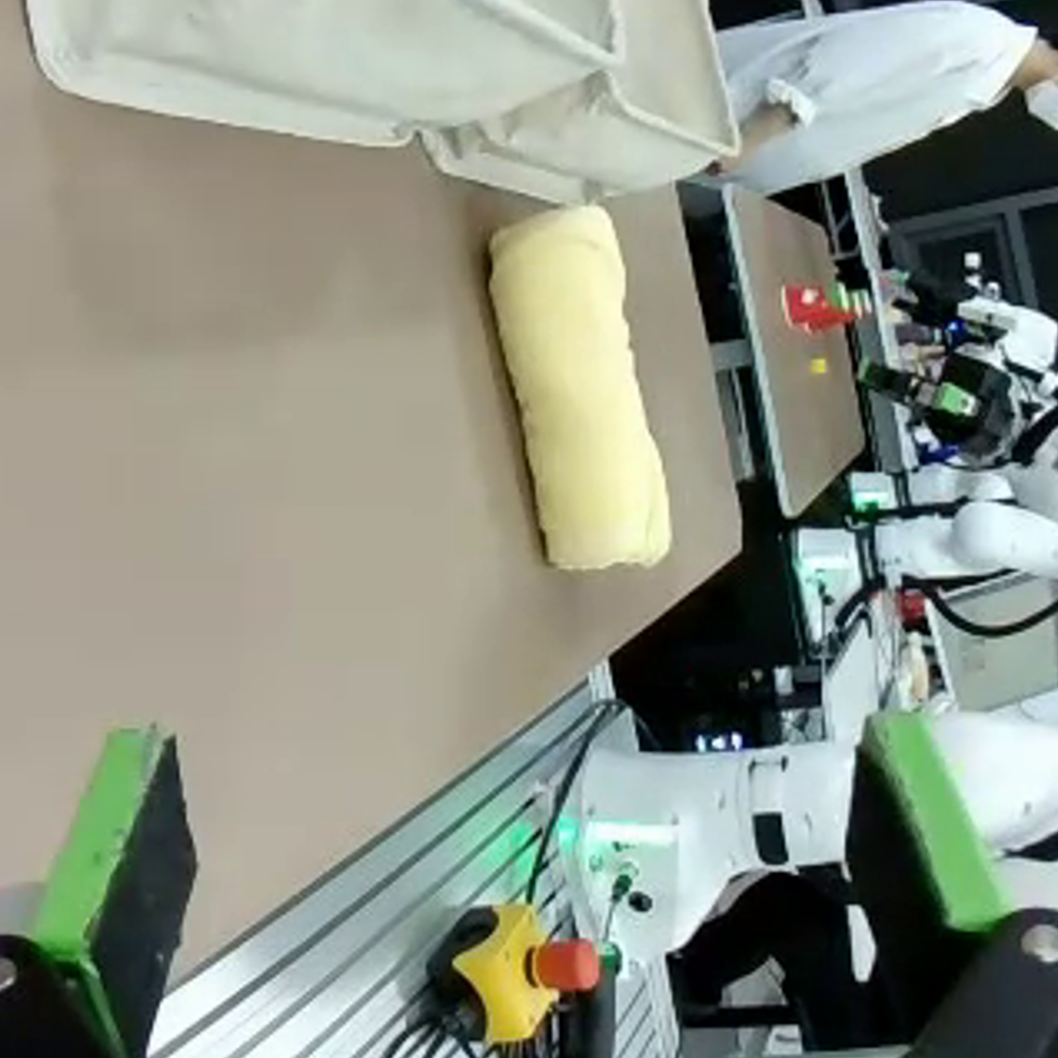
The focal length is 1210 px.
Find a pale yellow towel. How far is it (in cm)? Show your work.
Pixel: (553, 264)
Opposite edges: (544, 213), (612, 562)
Apparent size = √((612 - 544)² + (562 - 213)²) = 356 px
Physical size ≈ 20.4 cm
Depth = focal length × physical size / apparent size = 1210 × 20.4 / 356 = 69.3 cm
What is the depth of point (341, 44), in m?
0.430
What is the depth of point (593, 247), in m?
0.692
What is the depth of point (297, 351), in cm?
51.6
